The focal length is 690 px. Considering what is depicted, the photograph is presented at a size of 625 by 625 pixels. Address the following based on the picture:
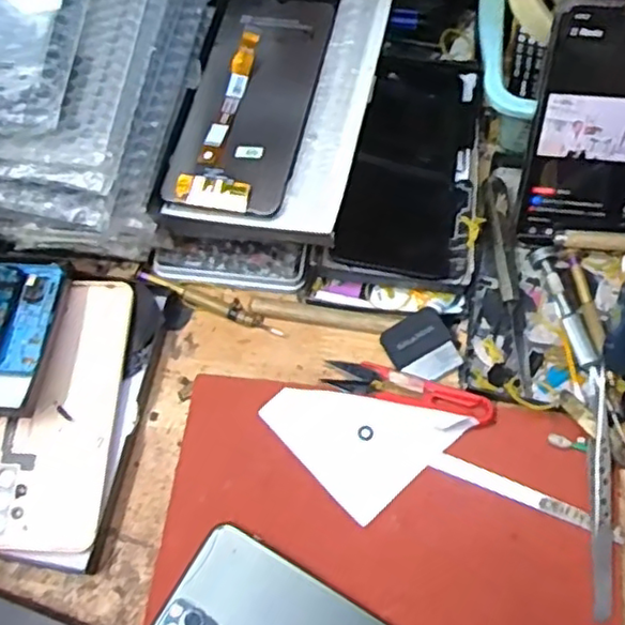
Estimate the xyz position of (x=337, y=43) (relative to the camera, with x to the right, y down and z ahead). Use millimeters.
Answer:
(15, -164, 423)

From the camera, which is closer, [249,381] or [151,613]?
[151,613]

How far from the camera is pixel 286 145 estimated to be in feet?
1.30

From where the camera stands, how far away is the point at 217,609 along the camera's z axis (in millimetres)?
356

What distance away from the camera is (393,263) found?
43.5cm

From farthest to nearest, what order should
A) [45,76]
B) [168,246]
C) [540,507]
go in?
[168,246] > [540,507] > [45,76]

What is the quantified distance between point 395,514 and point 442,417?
60 millimetres

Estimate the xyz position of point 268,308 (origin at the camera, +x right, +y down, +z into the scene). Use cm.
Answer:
(-2.8, -0.2, 43.6)

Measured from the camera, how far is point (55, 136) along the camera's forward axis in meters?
0.34

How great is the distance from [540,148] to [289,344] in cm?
19.1

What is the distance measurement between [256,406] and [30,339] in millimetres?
139

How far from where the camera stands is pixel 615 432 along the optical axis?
0.38m

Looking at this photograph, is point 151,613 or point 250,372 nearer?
point 151,613

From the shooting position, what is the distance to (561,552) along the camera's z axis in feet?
1.21

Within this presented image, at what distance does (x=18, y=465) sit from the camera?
40.0 cm

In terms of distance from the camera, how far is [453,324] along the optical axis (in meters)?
0.43

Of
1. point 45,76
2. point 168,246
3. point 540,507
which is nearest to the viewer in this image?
point 45,76

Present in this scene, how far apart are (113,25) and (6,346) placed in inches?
7.49

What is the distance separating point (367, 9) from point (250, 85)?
0.302 feet

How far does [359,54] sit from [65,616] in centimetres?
36.2

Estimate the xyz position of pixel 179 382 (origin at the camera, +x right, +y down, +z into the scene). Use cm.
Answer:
(-8.2, 4.3, 42.5)

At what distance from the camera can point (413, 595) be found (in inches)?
14.41
